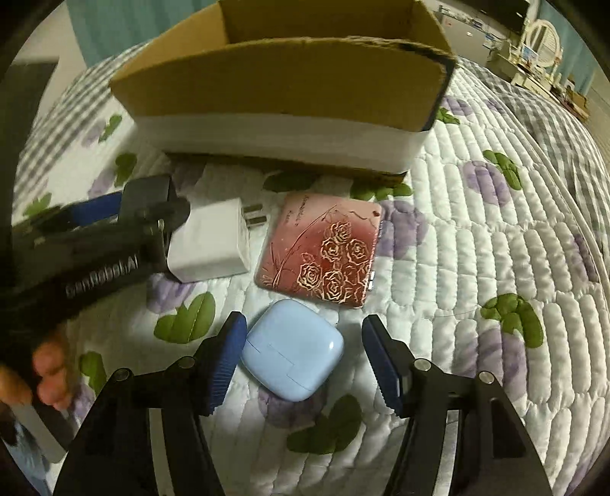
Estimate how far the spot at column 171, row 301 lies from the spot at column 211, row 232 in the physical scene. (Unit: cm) Around 5.4cm
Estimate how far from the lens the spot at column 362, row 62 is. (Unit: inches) Around 2.8in
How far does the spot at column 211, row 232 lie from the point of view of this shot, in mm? Around 132mm
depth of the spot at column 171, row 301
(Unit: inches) Around 5.3in
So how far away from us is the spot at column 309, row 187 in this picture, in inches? Around 6.6in
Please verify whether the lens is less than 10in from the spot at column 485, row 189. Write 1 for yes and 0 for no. 1
